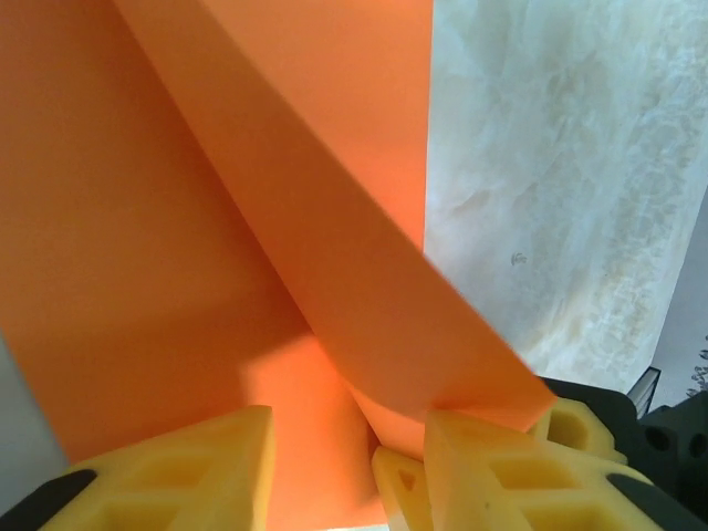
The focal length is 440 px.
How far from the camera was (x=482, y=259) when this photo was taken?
0.523 ft

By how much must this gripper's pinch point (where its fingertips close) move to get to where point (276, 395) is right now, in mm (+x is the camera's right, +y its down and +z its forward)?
(-17, -5, 8)

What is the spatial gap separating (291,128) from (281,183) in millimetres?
10

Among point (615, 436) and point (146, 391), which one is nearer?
point (146, 391)

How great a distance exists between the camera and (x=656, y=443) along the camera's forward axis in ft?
0.354

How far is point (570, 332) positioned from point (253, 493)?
9.37 inches

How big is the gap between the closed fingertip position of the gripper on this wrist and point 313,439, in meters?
0.025

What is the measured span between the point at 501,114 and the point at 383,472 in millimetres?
115

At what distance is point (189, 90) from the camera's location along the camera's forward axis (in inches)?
2.84

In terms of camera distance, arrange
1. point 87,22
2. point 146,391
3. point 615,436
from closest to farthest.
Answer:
point 87,22
point 146,391
point 615,436

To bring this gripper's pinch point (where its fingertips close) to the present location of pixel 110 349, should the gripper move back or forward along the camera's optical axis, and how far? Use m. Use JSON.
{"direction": "back", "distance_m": 0.018}

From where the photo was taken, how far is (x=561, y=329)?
0.812 feet

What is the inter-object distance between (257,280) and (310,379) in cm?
3.1

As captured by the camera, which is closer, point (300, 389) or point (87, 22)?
point (87, 22)

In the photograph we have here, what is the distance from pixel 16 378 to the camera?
0.067 m

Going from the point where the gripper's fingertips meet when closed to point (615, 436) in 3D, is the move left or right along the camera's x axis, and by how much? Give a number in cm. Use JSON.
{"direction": "right", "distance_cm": 6.4}

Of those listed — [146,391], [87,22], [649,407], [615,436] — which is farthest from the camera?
[649,407]

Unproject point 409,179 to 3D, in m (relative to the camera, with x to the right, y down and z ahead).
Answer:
(0.017, -0.024, 0.118)

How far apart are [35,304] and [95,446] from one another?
2.9 cm

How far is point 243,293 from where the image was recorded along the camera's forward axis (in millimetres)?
91

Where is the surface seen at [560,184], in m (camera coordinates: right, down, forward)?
(0.093, -0.037, 0.190)

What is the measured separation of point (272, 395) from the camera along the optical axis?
0.333 feet

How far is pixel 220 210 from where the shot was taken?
0.084 metres

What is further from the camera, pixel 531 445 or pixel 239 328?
pixel 239 328

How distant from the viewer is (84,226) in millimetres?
68

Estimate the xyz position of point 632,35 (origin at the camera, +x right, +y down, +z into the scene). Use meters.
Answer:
(0.133, -0.109, 0.201)

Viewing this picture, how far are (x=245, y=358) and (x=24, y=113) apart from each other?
2.32 inches
